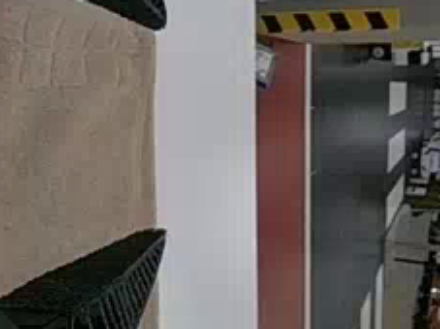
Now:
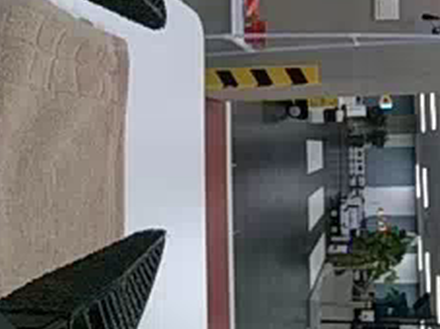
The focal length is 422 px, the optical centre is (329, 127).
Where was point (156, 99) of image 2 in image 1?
[190, 74]
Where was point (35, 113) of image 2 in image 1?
[36, 111]
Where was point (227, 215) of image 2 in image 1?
[305, 156]
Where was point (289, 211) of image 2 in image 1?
[368, 152]
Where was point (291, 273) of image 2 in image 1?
[368, 212]
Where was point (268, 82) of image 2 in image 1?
[346, 26]
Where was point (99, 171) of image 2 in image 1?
[121, 161]
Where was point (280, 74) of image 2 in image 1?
[358, 18]
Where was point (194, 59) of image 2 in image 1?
[240, 23]
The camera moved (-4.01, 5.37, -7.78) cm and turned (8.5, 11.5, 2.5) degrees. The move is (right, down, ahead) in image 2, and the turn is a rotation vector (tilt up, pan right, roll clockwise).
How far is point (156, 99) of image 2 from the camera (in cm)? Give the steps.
Same point in image 1: (190, 74)
Lens distortion: small
Corrected for the turn = (190, 74) rotated by (-8.5, -11.5, -2.5) degrees = (88, 144)
Disparity in x = 88 - 156 = -68 px
Pixels from centre = 88 - 329 = -241 px
Depth = (focal length · move right - pixels from centre · move ahead) / disparity = (422 · (-4.01) - (-241) · (-7.78)) / (-68) = (-1692.22 - 1874.98) / (-68) = -3567.2 / (-68) = 52.5 cm
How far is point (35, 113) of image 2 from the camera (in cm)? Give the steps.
Same point in image 1: (36, 111)
Lens distortion: small
Corrected for the turn = (36, 111) rotated by (-8.5, -11.5, -2.5) degrees = (-115, 194)
Disparity in x = -115 - 35 = -150 px
Pixels from centre = -115 - 329 = -444 px
Depth = (focal length · move right - pixels from centre · move ahead) / disparity = (422 · (-4.01) - (-444) · (-7.78)) / (-150) = (-1692.22 - 3454.32) / (-150) = -5146.54 / (-150) = 34.3 cm
